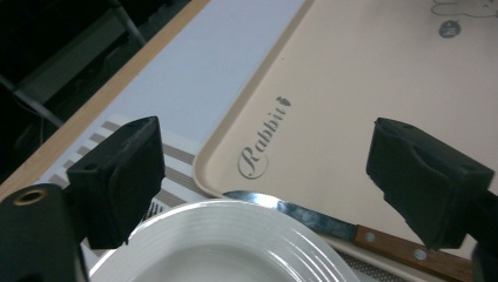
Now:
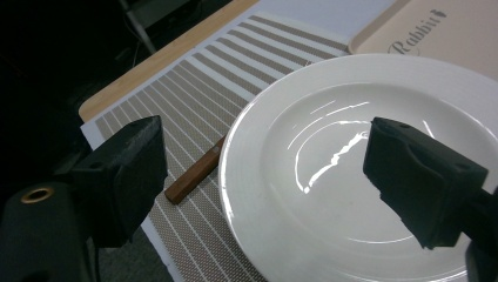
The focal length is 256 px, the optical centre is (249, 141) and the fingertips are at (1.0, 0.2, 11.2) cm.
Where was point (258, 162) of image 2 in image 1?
out of view
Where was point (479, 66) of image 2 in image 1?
[324, 176]
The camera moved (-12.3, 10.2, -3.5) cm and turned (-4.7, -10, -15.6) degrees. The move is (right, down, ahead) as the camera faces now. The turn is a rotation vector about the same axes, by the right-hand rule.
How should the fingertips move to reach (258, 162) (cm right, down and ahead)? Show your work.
Match in image 1: out of view, so can't triangulate
Estimated depth: about 20.0 cm
Right of the camera = (x - centre x) * depth / focal length = (258 - 249) * 20.0 / 256 = 0.7 cm
Down from the camera = (y - centre y) * depth / focal length = (162 - 141) * 20.0 / 256 = 1.6 cm
Offset = (right, down, depth) - fingertips = (0.7, 1.6, 20.0) - (1.0, 0.2, 11.2) = (-0.3, 1.4, 8.8) cm
Between the fingers? no
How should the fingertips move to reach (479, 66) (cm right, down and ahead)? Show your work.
Match in image 1: (324, 176)
Lens distortion: small
Without the rotation = (324, 176) rotated by (4.7, 10, 15.6) degrees = (364, 183)
Shift in y = 183 - 66 = 117 px
Pixels from centre = 183 - 141 = 42 px
Depth = (focal length * move down - pixels from centre * move ahead) / shift = (256 * 10.2 - 42 * (-3.5)) / 117 = (2611.2 - (-147)) / 117 = 2758.2 / 117 = 23.6 cm
Right of the camera: about 21.5 cm
Down from the camera: about -7.0 cm
Offset = (right, down, depth) - fingertips = (21.5, -7.0, 23.6) - (1.0, 0.2, 11.2) = (20.5, -7.2, 12.4) cm
Between the fingers? no
